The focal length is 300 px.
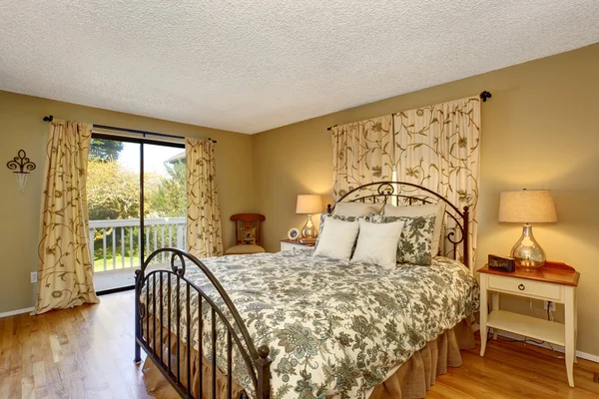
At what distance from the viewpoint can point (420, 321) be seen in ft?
6.09

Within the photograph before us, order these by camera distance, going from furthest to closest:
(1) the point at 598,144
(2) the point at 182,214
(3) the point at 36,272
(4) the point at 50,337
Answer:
(2) the point at 182,214 > (3) the point at 36,272 > (4) the point at 50,337 > (1) the point at 598,144

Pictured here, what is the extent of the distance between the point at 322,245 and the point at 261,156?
294 centimetres

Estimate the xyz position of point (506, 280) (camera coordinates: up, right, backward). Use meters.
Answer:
(-0.61, 1.56, -2.27)

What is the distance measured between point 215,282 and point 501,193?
7.73ft

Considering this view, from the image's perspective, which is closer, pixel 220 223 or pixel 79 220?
pixel 79 220

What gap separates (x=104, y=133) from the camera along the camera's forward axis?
12.9ft

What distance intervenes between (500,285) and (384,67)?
79.7 inches

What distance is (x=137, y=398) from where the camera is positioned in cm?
191

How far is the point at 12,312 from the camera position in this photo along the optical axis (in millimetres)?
3311

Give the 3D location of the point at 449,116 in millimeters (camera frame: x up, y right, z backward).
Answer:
(821, 1480, -2969)

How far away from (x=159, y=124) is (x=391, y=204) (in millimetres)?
3421

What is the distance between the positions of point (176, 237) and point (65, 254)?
162 cm

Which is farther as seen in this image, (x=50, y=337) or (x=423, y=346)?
(x=50, y=337)

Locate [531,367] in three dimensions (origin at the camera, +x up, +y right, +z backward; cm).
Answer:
(-124, 171, -222)

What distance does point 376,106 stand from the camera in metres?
3.63

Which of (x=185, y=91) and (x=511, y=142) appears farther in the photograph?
(x=185, y=91)

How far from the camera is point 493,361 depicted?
231 centimetres

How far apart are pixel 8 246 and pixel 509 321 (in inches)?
194

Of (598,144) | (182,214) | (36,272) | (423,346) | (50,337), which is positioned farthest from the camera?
(182,214)

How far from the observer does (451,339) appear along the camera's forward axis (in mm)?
2238

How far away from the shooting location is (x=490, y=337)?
271cm

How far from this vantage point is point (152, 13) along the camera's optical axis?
1870mm
